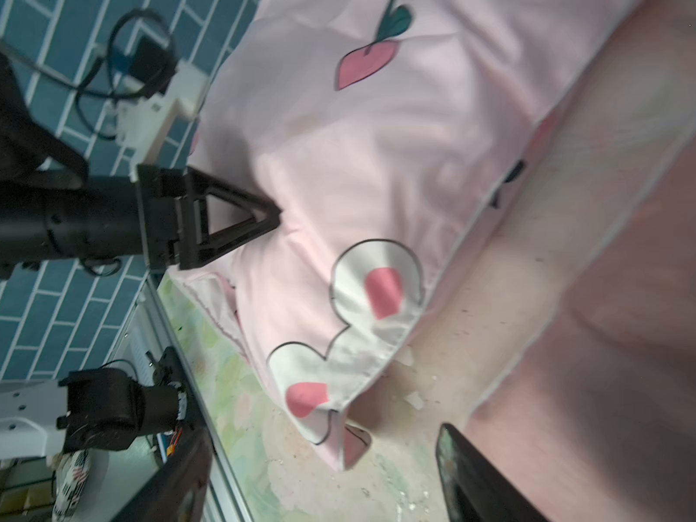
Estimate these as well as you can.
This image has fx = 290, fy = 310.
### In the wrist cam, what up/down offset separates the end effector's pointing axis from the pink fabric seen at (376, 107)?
up: 8.9 centimetres

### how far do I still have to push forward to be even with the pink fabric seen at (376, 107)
about 14.4 centimetres

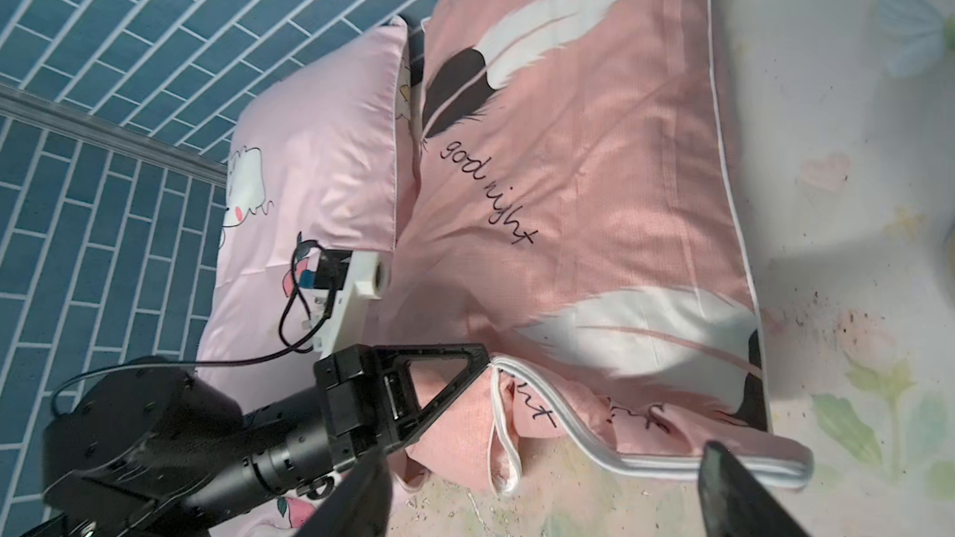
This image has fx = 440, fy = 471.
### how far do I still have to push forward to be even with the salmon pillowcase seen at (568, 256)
about 24.3 centimetres

